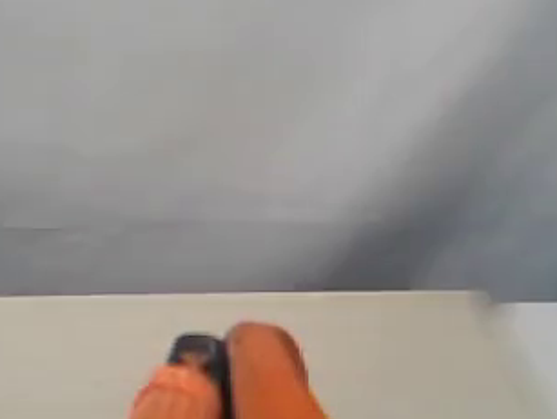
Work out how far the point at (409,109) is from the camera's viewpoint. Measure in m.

0.709 m.

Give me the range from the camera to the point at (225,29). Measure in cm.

63.7 cm.

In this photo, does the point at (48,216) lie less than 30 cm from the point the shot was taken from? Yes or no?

No.

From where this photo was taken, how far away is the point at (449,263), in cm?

81.7 cm.

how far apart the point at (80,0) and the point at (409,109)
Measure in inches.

10.6 in.

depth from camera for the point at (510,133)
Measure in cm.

74.4 cm.

